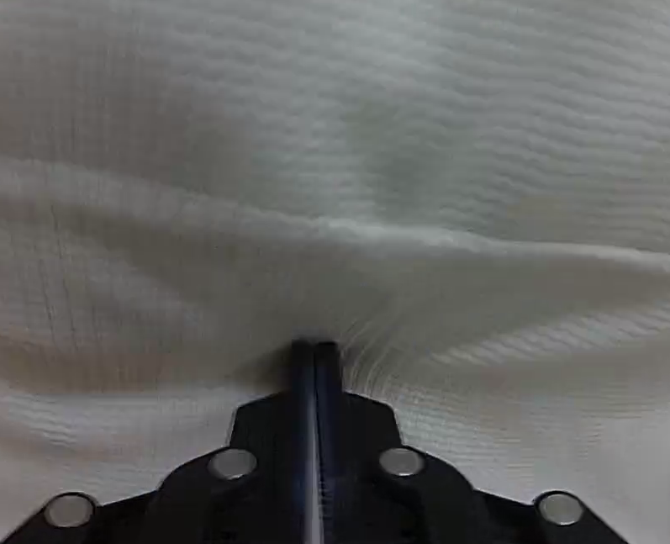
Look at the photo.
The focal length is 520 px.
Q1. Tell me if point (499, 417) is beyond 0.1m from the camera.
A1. yes

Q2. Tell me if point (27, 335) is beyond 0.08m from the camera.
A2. yes

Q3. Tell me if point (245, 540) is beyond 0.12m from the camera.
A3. no

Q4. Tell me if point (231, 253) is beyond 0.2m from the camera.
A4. no

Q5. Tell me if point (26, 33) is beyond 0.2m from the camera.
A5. no

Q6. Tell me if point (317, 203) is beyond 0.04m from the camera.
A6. yes

